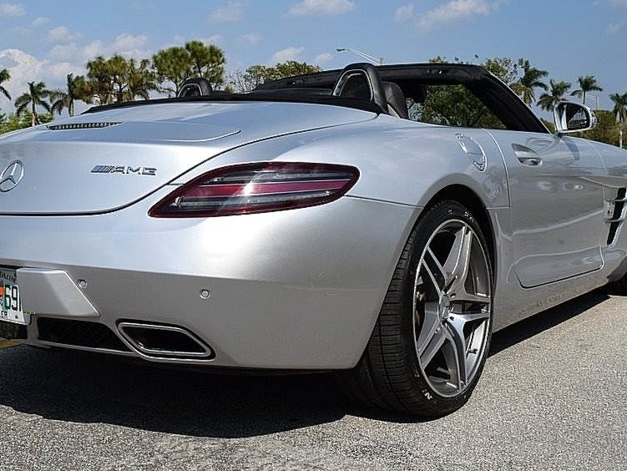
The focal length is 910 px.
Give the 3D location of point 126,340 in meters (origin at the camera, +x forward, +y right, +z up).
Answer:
(2.73, -0.56, -0.32)

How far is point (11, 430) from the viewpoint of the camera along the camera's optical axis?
9.93 ft

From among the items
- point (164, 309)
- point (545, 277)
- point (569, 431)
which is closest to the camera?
point (164, 309)

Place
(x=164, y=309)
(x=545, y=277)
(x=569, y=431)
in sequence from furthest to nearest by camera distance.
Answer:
(x=545, y=277) → (x=569, y=431) → (x=164, y=309)

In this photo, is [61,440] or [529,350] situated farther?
[529,350]

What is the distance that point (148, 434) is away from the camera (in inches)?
118

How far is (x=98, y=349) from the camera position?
111 inches

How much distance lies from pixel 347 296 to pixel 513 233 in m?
1.14

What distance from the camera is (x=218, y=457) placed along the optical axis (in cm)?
279

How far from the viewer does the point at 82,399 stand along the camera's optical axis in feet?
11.1

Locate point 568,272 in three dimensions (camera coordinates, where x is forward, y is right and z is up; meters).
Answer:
(4.28, 1.19, -0.17)

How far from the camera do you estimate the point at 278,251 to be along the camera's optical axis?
2621mm

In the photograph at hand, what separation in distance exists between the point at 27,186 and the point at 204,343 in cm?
81

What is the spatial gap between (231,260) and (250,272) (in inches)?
2.5

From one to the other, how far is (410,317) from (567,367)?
4.12 ft

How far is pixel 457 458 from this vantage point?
280 cm

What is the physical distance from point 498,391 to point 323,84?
1.79 m

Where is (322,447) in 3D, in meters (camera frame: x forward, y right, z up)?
(2.90, 0.03, -0.67)

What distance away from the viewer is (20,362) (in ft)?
13.0

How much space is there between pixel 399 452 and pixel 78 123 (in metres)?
1.62

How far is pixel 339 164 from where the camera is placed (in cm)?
281

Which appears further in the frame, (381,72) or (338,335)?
(381,72)

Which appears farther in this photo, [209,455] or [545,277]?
[545,277]
